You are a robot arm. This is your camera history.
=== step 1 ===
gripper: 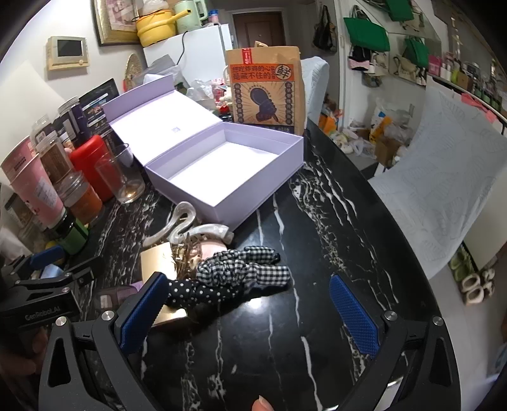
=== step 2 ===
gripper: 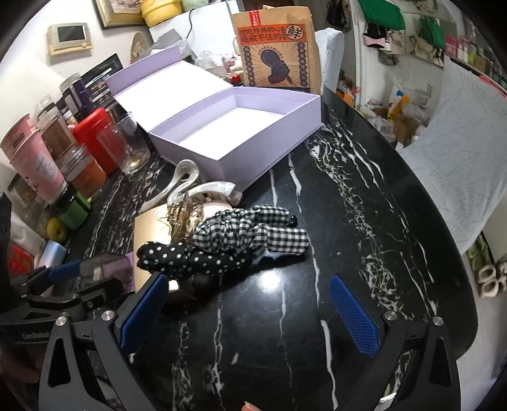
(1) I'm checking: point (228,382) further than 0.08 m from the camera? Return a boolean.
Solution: True
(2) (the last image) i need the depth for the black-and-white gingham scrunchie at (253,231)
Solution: 0.155 m
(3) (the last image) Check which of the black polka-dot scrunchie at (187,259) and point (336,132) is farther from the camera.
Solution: Point (336,132)
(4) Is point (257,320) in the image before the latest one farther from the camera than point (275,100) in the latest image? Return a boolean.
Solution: False
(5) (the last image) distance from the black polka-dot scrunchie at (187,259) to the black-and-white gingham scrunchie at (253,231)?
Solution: 0.057 m
